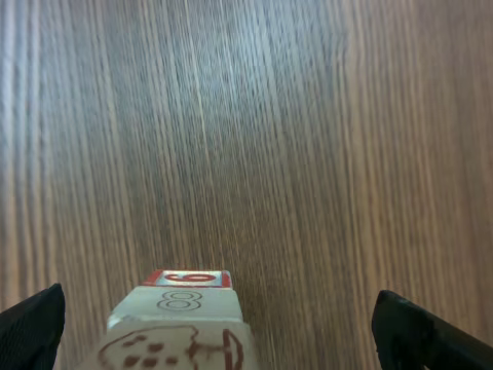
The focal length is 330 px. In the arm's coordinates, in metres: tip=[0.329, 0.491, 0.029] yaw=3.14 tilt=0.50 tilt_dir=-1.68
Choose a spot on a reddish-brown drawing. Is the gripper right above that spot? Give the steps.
Reddish-brown drawing: at (156, 347)
Where the gripper would land: (218, 306)
Gap right in the picture ≈ -0.013 m
Gap up in the picture ≈ 0.003 m
Picture right, in the arm's axes = (cos(yaw), sin(yaw)) = (cos(3.14), sin(3.14)) = (-1.000, 0.002)
Picture up, in the arm's axes = (-sin(yaw), cos(yaw)) = (-0.002, -1.000)
Move = gap right × picture right + gap up × picture up = -0.013 × (-1.000, 0.002) + 0.003 × (-0.002, -1.000) = (0.013, -0.003) m
Target = tip + move = (0.329, 0.491) + (0.013, -0.003) = (0.342, 0.488) m
Length of the move = √(0.013² + (-0.003)²) = 0.013 m
Lined up (within 0.02 m)? 0.013 < 0.02, so yes
